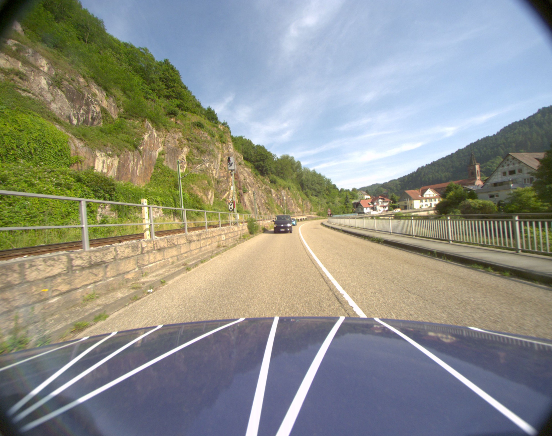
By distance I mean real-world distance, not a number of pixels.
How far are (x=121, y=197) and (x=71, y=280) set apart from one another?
47.2ft

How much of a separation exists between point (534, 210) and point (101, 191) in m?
57.3

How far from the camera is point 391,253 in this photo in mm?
8790

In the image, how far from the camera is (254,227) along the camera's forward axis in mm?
19205

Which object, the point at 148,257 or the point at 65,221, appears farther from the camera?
the point at 65,221

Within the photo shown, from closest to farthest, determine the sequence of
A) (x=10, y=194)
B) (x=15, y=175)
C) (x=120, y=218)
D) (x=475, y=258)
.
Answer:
(x=475, y=258), (x=10, y=194), (x=15, y=175), (x=120, y=218)

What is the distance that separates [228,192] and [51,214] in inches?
1237

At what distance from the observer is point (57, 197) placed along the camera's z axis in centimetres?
1119

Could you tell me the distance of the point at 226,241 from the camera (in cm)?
1207

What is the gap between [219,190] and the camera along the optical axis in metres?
41.6

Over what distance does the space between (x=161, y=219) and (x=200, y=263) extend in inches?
577

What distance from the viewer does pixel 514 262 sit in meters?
5.45

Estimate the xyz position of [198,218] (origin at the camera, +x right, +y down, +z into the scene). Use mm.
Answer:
(-9963, -274, 24478)

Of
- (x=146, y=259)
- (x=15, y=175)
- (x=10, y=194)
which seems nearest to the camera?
(x=146, y=259)

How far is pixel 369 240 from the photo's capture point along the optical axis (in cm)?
1246

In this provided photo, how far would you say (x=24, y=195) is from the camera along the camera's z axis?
399 inches

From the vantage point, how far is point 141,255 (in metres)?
5.10

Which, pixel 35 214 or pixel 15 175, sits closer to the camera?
pixel 35 214

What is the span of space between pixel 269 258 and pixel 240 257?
4.83 feet

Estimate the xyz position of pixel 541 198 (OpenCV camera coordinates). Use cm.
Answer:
(3879, -317, 2840)

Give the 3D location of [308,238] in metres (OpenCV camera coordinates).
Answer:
(2.50, 1.50, 15.57)

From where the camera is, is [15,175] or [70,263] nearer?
[70,263]

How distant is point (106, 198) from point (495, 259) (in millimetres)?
20292
